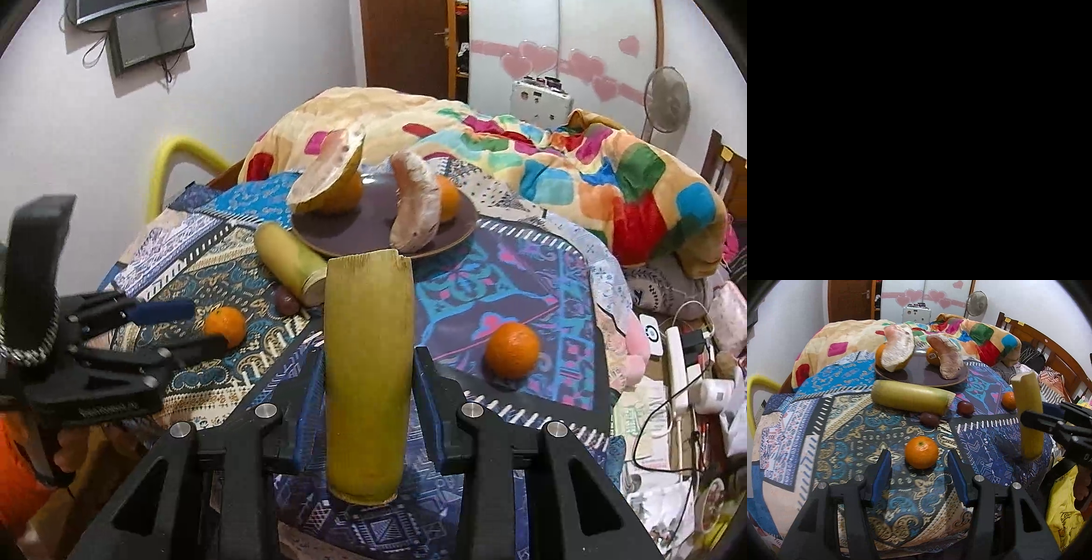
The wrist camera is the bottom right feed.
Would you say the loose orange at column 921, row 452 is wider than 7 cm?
No
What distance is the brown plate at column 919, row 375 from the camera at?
Approximately 24.5 cm
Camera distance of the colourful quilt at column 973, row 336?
Approximately 63.5 cm
